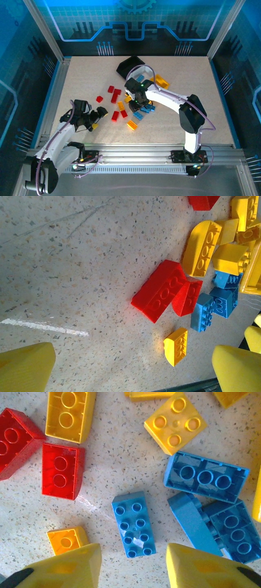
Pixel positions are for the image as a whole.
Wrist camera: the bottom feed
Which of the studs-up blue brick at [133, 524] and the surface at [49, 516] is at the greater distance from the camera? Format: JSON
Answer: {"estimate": "surface at [49, 516]"}
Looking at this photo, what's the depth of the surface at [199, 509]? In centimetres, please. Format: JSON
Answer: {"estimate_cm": 14.0}
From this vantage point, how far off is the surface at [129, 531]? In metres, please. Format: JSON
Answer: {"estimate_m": 0.159}
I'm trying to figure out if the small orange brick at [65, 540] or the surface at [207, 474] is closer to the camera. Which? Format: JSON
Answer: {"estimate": "surface at [207, 474]"}
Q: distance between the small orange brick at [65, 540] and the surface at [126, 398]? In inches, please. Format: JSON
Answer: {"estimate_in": 5.9}
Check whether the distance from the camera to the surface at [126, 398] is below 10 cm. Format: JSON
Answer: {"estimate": false}
